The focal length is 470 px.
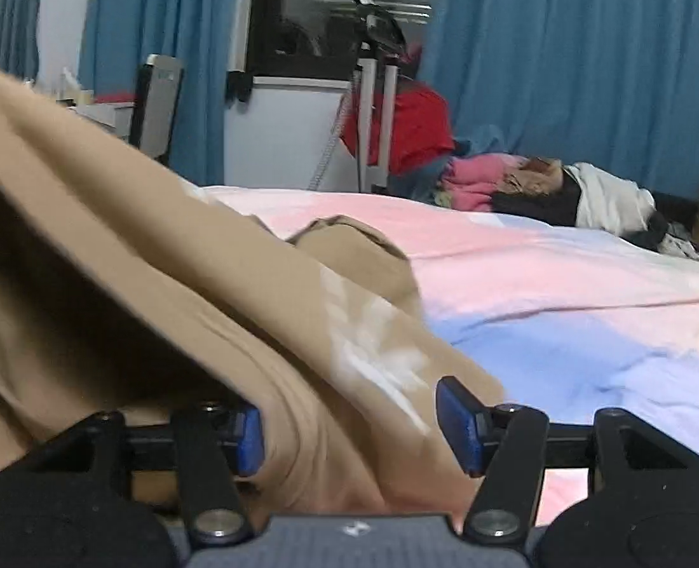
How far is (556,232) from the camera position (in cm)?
74.0

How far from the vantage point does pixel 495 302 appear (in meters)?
0.527

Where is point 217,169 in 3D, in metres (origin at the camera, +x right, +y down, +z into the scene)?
(-0.540, -0.465, 1.845)

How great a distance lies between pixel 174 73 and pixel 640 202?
153.2 cm

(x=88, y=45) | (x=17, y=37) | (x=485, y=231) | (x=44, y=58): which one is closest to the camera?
(x=485, y=231)

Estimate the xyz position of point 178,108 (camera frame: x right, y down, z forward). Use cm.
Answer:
(-68.6, -70.1, 171.7)

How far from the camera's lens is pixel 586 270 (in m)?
0.617

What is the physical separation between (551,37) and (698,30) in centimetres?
67.0

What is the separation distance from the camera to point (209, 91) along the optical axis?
1.689 meters

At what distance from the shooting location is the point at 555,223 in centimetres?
127.9

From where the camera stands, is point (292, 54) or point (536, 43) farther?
point (292, 54)

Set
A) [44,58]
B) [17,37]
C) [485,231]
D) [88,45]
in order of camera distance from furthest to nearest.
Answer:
[88,45] → [44,58] → [17,37] → [485,231]

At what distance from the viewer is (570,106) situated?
1.555 meters

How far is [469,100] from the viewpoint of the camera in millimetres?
1584

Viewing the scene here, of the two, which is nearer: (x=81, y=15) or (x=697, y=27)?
(x=697, y=27)

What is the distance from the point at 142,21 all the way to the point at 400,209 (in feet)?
5.323

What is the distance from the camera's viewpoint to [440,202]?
1.514 metres

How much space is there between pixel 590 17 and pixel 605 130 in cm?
44.8

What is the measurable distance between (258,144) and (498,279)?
1498 mm

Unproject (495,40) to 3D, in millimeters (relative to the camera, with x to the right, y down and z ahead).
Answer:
(524, -877, 1489)

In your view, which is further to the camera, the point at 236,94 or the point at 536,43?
the point at 236,94

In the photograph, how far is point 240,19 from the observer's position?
1.698 m

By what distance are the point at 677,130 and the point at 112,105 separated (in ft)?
7.150
